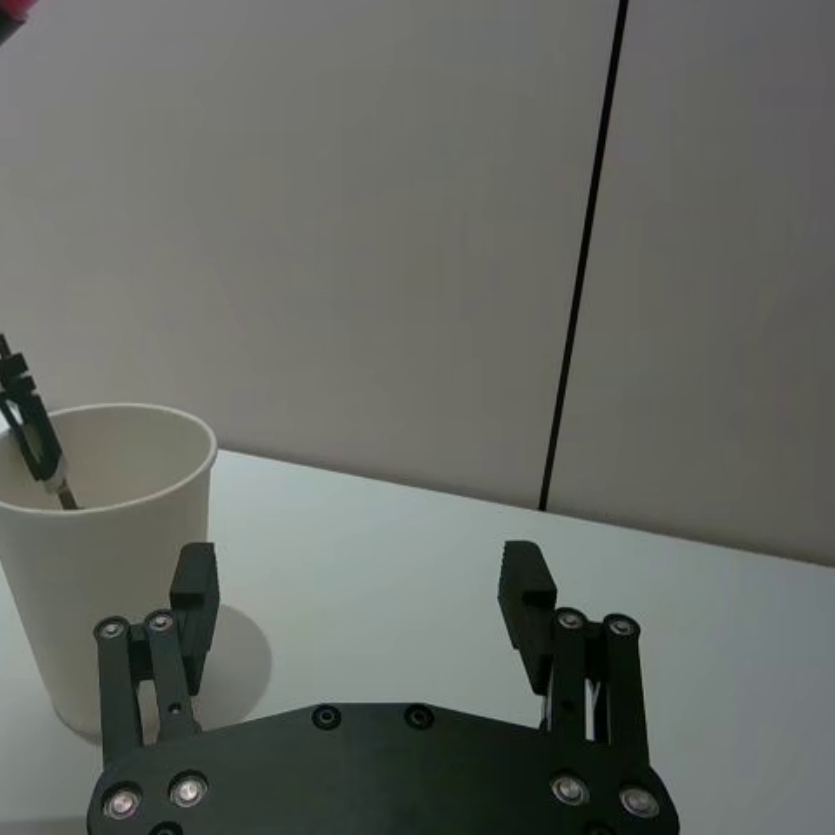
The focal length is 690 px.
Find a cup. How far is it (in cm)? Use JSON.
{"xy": [98, 561], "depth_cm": 22.4}
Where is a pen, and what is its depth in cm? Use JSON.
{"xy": [18, 399], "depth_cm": 26.5}
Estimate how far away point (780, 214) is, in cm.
33.7
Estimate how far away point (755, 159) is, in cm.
33.1
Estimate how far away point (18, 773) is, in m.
0.258
